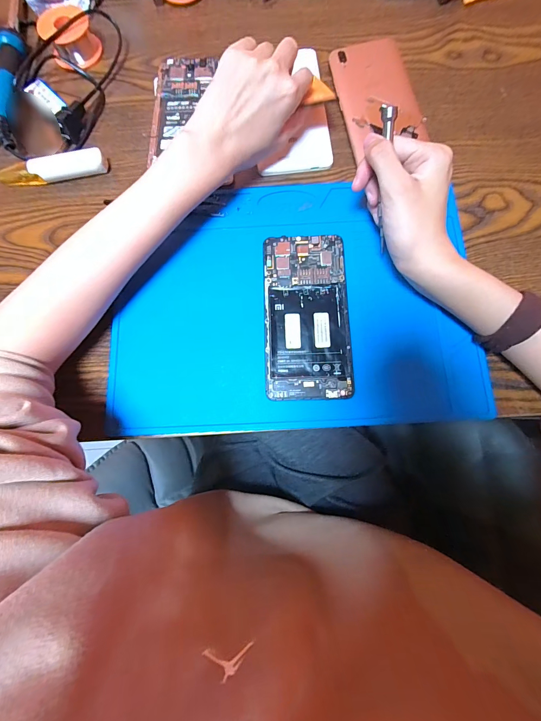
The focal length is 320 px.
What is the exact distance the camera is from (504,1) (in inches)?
12.98

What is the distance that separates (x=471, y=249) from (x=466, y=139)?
12.2cm

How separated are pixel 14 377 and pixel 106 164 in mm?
230

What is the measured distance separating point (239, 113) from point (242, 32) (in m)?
0.21

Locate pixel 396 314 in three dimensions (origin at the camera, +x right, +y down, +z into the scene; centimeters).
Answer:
(11.4, -4.3, 28.3)

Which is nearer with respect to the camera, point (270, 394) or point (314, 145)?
point (270, 394)

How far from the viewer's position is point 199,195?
25.4 cm

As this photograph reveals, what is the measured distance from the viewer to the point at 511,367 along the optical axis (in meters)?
0.27

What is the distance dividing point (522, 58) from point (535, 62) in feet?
0.05

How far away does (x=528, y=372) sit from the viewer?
25.1cm

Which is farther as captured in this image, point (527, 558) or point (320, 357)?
point (527, 558)

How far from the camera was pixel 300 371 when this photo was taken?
0.887 feet

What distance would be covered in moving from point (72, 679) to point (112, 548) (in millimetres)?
51

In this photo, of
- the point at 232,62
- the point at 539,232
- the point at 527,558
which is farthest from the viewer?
the point at 527,558

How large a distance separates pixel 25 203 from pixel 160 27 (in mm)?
263

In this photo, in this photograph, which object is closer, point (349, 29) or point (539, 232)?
point (539, 232)

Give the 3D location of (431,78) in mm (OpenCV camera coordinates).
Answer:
(173, -303, 317)

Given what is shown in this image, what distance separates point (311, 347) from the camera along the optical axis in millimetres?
274

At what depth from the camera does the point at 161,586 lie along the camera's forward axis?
21.7 cm

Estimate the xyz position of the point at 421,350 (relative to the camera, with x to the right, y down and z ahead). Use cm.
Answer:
(13.3, -1.0, 27.7)

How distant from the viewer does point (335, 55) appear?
0.32 m

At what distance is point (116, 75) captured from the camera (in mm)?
336

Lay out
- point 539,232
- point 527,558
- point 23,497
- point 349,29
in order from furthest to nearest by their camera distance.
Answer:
point 527,558, point 349,29, point 539,232, point 23,497
